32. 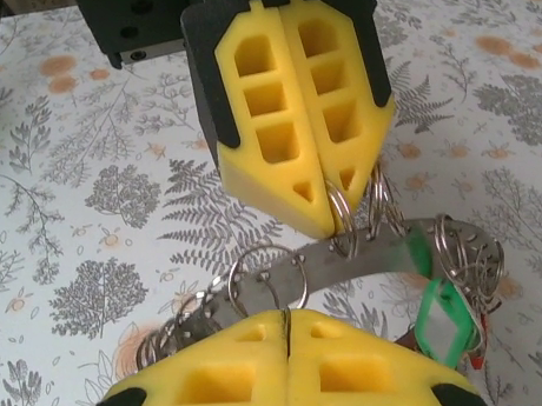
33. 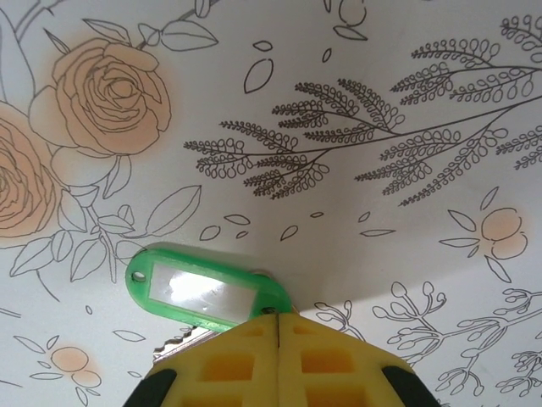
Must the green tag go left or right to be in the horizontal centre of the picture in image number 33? right
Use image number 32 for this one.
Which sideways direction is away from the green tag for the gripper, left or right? left
